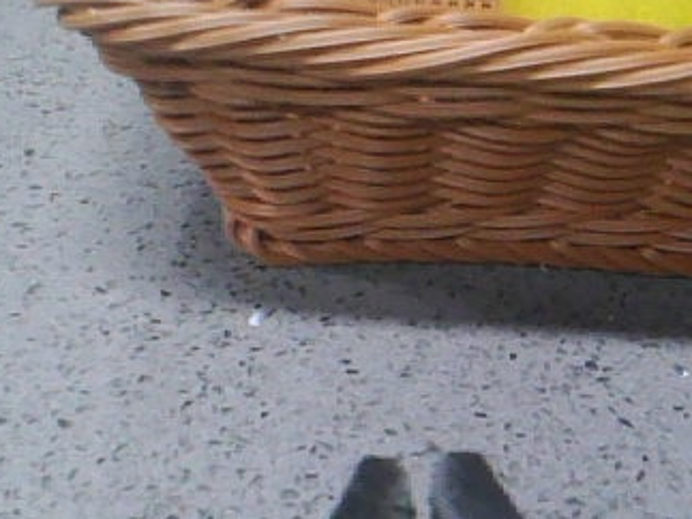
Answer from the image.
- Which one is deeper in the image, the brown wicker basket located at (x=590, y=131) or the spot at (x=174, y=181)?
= spot at (x=174, y=181)
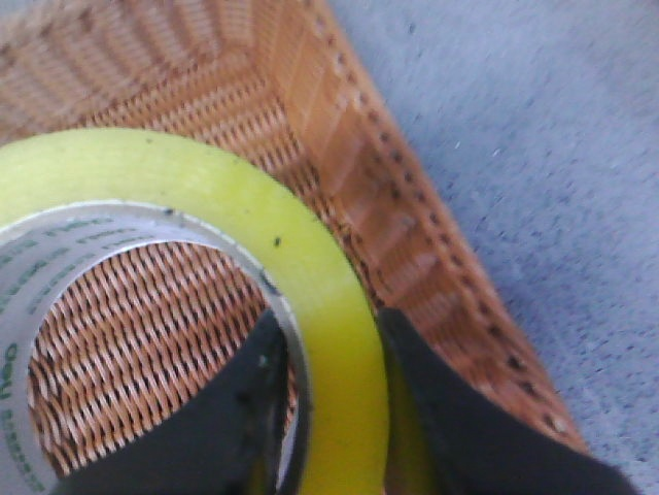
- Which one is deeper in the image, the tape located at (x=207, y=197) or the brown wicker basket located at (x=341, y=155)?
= brown wicker basket
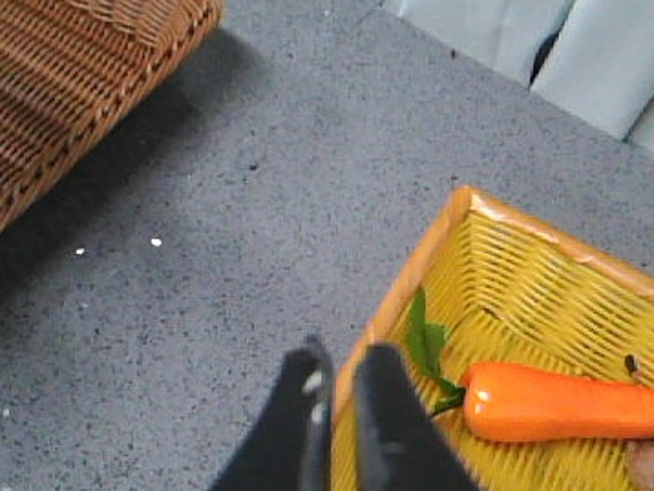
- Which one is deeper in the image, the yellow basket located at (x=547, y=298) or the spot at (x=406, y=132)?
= spot at (x=406, y=132)
